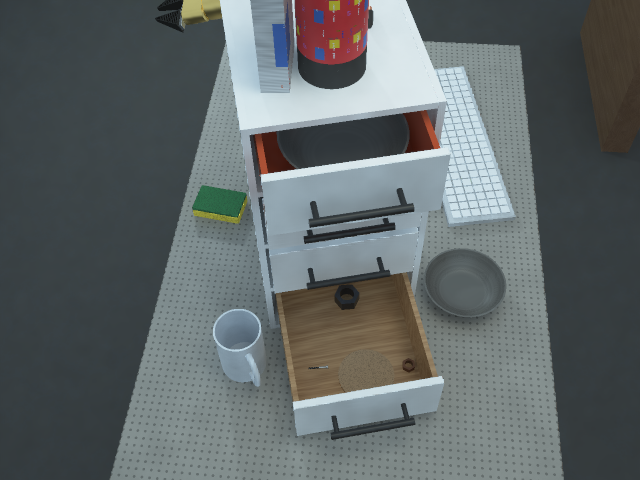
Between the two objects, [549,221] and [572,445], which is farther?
[549,221]

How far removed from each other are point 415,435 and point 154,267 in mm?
1370

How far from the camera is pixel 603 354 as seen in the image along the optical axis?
210.6cm

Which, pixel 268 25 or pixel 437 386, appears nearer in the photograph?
pixel 268 25

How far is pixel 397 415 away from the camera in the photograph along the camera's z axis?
1.145 meters

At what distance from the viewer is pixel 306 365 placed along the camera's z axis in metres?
1.209

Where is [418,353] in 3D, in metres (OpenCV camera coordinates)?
(0.161, 0.185, 1.181)

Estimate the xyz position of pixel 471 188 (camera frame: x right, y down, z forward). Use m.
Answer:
(0.297, -0.101, 1.422)

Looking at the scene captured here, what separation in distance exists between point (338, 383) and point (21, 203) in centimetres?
170.6

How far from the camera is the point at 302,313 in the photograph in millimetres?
1268

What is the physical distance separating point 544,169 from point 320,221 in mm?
1853

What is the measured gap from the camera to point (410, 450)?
3.721 ft

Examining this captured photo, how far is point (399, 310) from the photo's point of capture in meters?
1.268

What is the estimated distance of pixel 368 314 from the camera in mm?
1264

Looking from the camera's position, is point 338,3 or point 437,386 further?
point 437,386

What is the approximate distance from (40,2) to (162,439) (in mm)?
2590

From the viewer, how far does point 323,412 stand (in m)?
1.082
